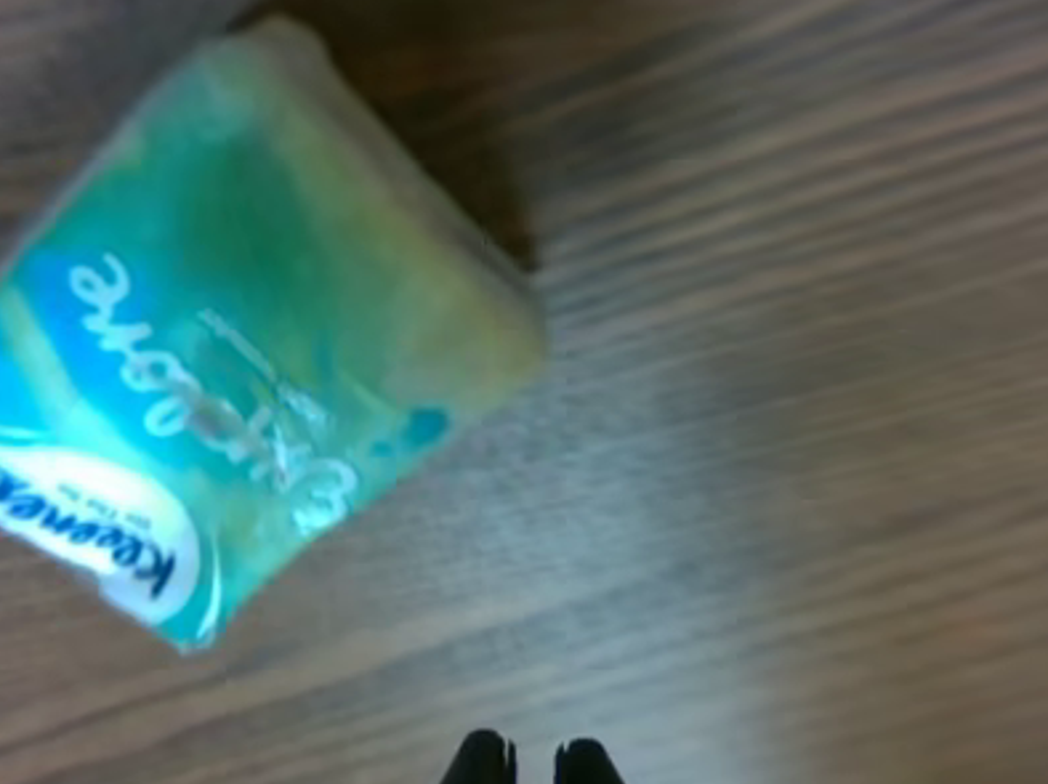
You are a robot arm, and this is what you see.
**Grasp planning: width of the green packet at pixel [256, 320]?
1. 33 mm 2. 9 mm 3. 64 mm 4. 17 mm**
3

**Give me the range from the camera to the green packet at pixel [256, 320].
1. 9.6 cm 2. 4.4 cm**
1

